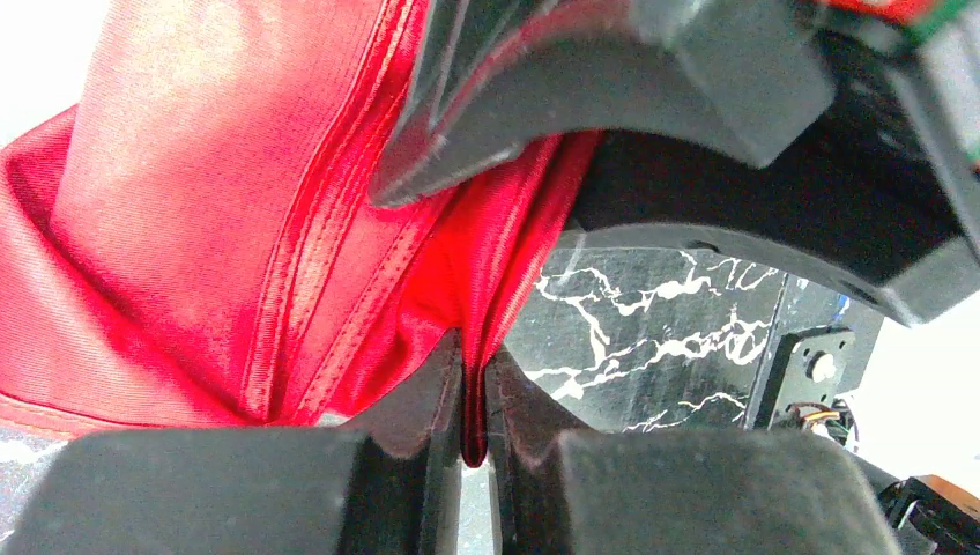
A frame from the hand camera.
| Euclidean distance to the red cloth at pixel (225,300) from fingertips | 7 cm |
